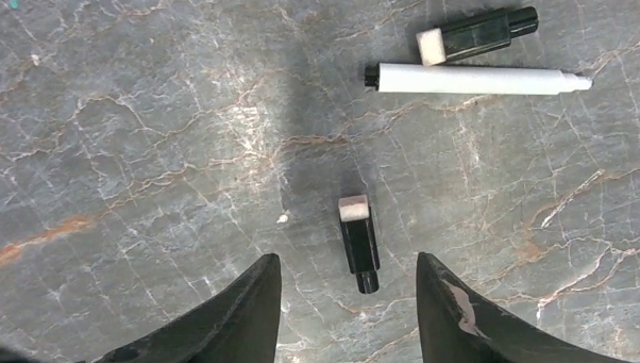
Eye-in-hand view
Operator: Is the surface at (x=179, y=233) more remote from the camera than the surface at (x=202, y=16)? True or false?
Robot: true
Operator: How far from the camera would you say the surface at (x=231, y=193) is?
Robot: 18.7 centimeters
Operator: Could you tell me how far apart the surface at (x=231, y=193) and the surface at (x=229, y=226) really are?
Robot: 1.5 centimeters
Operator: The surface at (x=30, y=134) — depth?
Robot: 18.3 centimeters
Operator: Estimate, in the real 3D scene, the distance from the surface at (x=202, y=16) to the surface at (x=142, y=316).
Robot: 13.0 centimeters
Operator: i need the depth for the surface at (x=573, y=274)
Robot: 19.2 centimeters
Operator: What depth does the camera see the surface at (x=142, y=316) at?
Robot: 20.7 centimeters
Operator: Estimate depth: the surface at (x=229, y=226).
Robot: 19.2 centimeters
